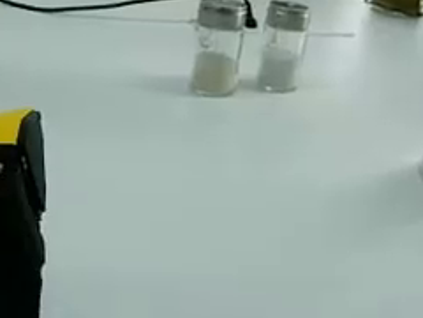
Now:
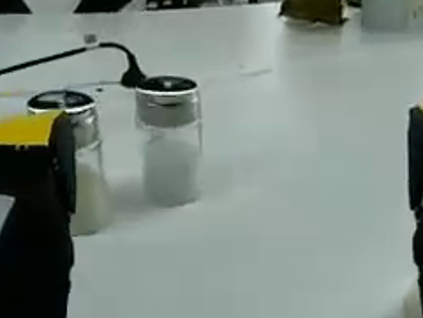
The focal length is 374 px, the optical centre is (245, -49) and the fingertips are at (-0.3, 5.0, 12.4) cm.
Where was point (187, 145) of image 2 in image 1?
[292, 54]
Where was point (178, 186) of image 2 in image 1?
[282, 78]
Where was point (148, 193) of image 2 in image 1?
[259, 82]
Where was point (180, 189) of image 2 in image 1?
[283, 81]
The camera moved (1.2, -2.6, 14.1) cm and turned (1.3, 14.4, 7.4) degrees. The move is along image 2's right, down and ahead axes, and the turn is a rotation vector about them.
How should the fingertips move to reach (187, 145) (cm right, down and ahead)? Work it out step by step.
Match in image 1: (292, 54)
Lens distortion: too large to triangulate
Estimated depth ≈ 22.4 cm
Right of the camera ≈ -3.8 cm
Down from the camera ≈ 12.9 cm
From the fingertips = (right, down, depth) - fingertips = (-3.8, 12.9, 22.4) - (-0.3, 5.0, 12.4) = (-3.5, 7.9, 10.0) cm
Is that point where the fingertips would close? no
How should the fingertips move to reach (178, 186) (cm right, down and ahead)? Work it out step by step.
Match in image 1: (282, 78)
Lens distortion: too large to triangulate
Estimated depth ≈ 21.8 cm
Right of the camera ≈ -4.6 cm
Down from the camera ≈ 16.1 cm
From the fingertips = (right, down, depth) - fingertips = (-4.6, 16.1, 21.8) - (-0.3, 5.0, 12.4) = (-4.3, 11.1, 9.4) cm
Is that point where the fingertips would close? no
